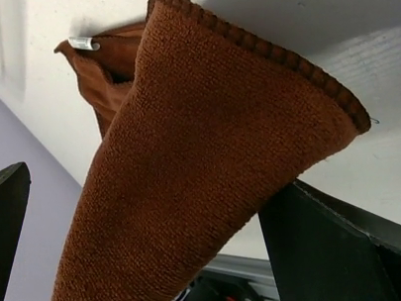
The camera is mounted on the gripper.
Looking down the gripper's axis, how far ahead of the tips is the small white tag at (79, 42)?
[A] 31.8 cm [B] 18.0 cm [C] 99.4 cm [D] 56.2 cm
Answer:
B
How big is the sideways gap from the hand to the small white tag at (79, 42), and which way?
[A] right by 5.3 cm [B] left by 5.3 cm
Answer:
B
